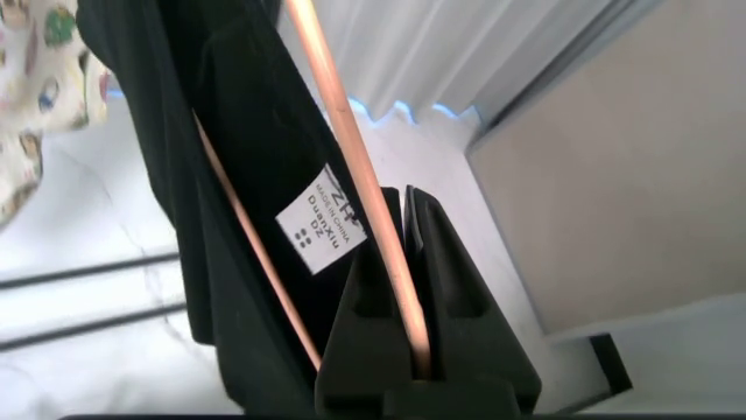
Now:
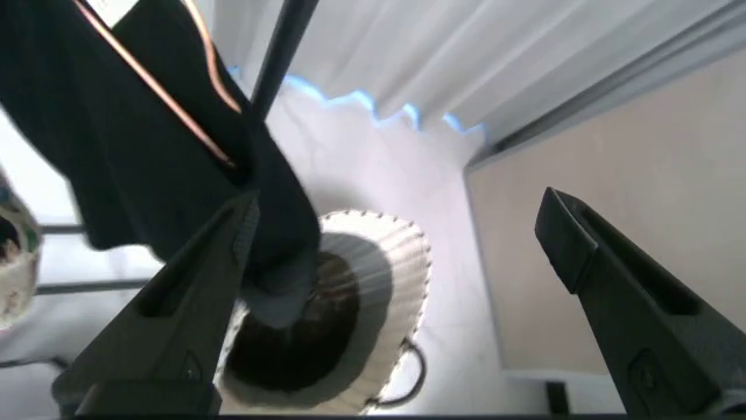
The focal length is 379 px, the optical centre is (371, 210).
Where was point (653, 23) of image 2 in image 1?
out of view
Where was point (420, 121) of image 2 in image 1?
[413, 115]
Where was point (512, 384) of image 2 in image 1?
[555, 348]
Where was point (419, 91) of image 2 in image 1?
[405, 85]
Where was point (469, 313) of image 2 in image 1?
[500, 286]
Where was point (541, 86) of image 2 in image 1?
[521, 55]
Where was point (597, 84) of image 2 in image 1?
[574, 41]
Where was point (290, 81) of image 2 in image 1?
hidden
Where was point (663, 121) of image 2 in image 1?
[644, 56]
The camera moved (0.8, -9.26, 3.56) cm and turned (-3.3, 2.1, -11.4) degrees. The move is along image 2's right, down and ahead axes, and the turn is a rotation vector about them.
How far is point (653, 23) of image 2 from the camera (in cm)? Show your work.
Match in image 1: out of view, so can't triangulate
Depth ≈ 103.6 cm
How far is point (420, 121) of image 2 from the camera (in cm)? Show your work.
Match in image 1: (413, 115)
Lens distortion: small
With the camera's turn undone = (413, 115) rotated by (3.3, -2.1, 11.4) degrees = (420, 101)
Shift in y = 101 − 121 = -20 px
Pixels from centre = 101 − 210 = -109 px
Depth = (focal length × move down − pixels from centre × move ahead) ÷ shift = (379 × (-9.26) − (-109) × 3.56) ÷ (-20) = (-3509.54 − (-388.04)) ÷ (-20) = -3121.5 ÷ (-20) = 156.1 cm
